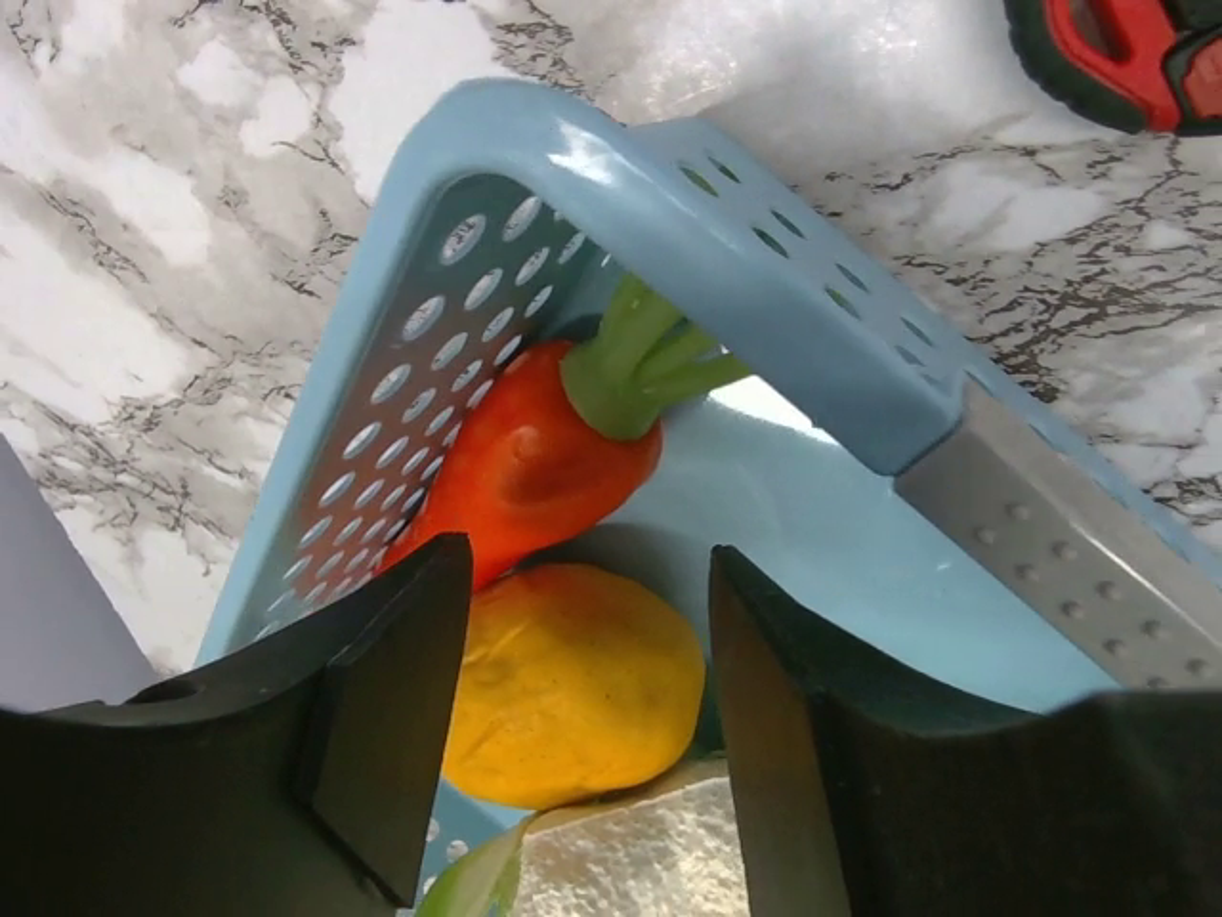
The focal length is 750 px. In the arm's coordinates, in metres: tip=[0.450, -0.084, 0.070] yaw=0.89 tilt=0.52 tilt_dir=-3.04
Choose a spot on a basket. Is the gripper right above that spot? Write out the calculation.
Basket: at (944, 520)
Where the gripper would land: (630, 498)
Gap right in the picture ≈ 0.060 m
Gap up in the picture ≈ 0.043 m, after correcting for the viewing angle (in raw pixels, the point is below the landing spot)
Picture right, in the arm's axes = (cos(yaw), sin(yaw)) = (cos(0.89), sin(0.89)) = (0.629, 0.777)
Picture up, in the arm's axes = (-sin(yaw), cos(yaw)) = (-0.777, 0.629)
Move = gap right × picture right + gap up × picture up = 0.060 × (0.629, 0.777) + 0.043 × (-0.777, 0.629) = (0.004, 0.074) m
Target = tip + move = (0.450, -0.084) + (0.004, 0.074) = (0.454, -0.010) m
Length of the move = √(0.004² + 0.074²) = 0.074 m
Lined up (within 0.02 m)? 0.074 ≥ 0.02, so no
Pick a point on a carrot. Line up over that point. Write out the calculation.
Carrot: at (562, 440)
Where the gripper would land: (630, 498)
Gap right in the picture ≈ -0.011 m
Gap up in the picture ≈ 0.017 m
Picture right, in the arm's axes = (cos(yaw), sin(yaw)) = (cos(0.89), sin(0.89)) = (0.629, 0.777)
Picture up, in the arm's axes = (-sin(yaw), cos(yaw)) = (-0.777, 0.629)
Move = gap right × picture right + gap up × picture up = -0.011 × (0.629, 0.777) + 0.017 × (-0.777, 0.629) = (-0.020, 0.002) m
Target = tip + move = (0.450, -0.084) + (-0.020, 0.002) = (0.430, -0.082) m
Length of the move = √((-0.020)² + 0.002²) = 0.02010 m
Lined up before moving (within 0.02 m)? 0.02010 ≥ 0.02, so no
